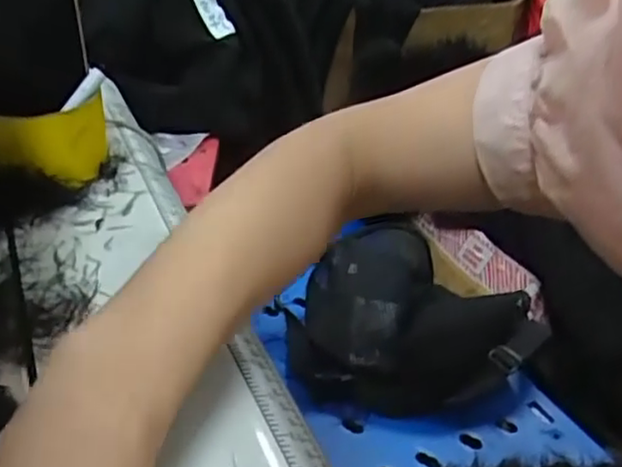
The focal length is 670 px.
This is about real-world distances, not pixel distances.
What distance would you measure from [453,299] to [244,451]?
49.7 cm

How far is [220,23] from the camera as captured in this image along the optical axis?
4.119 feet

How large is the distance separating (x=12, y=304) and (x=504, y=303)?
0.533m

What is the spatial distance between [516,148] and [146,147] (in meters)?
0.349

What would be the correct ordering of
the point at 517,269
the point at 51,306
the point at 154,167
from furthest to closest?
1. the point at 517,269
2. the point at 154,167
3. the point at 51,306

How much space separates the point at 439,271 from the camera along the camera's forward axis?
33.03 inches

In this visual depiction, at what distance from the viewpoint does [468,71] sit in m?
0.325

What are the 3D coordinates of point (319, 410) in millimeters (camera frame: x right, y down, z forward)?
(9, 187, 697)

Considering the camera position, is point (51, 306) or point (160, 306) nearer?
point (160, 306)

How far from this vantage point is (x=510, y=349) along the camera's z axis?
69.7cm

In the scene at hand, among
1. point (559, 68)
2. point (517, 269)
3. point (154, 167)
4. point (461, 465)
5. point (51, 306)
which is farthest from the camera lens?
point (517, 269)

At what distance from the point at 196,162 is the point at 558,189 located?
0.887 metres

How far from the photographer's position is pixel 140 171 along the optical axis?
48.5 cm

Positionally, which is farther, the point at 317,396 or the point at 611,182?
the point at 317,396

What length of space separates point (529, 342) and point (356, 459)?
223mm

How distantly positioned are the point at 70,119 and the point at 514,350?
0.492 metres

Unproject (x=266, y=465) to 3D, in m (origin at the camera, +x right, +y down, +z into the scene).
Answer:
(-0.019, 0.098, 0.277)

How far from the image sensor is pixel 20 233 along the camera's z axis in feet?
1.320

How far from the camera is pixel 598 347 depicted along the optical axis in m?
0.778

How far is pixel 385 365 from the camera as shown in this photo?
27.01 inches

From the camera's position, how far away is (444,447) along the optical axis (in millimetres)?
660

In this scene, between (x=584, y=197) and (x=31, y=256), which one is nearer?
(x=584, y=197)

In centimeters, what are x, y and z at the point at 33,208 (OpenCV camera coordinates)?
(-18.0, -1.6, 42.6)
